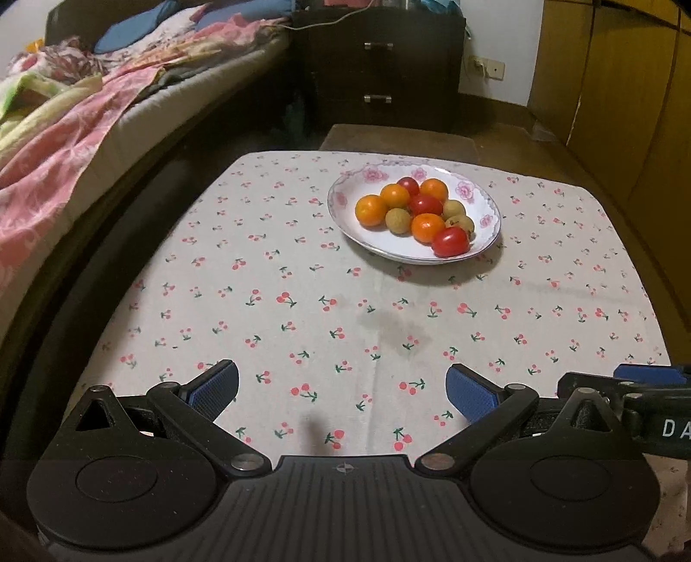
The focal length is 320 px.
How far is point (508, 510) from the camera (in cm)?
4.2
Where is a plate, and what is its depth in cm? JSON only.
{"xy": [356, 184], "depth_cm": 36.8}
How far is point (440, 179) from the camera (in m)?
0.377
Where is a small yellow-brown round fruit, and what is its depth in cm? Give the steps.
Position in the image: (397, 219)
Edges: (384, 219), (410, 223)
Size in the image = √((410 − 384)² + (223 − 219)²) = 26 px
Physical size ≈ 2.6 cm
Depth = focal length × physical size ÷ size in the image = 320 × 2.6 ÷ 26 = 32.0 cm
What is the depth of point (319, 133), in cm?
109.5
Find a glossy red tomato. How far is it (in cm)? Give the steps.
Position in the image: (449, 242)
Edges: (446, 227), (453, 256)
Size in the image = √((453 − 446)² + (256 − 227)²) = 30 px
Physical size ≈ 2.8 cm
Depth = focal length × physical size ÷ size in the image = 320 × 2.8 ÷ 30 = 29.9 cm
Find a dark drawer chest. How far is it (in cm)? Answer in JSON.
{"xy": [385, 65], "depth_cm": 87.2}
